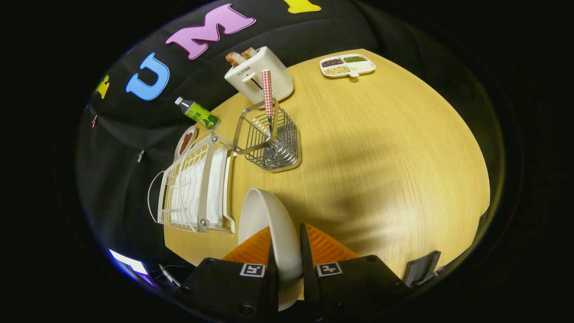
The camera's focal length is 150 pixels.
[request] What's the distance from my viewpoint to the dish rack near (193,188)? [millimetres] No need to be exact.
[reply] 399 mm, roughly.
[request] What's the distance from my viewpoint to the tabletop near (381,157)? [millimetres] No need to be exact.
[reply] I'd estimate 190 mm.
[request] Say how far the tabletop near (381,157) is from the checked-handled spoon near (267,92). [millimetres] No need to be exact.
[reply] Roughly 205 mm in a straight line.
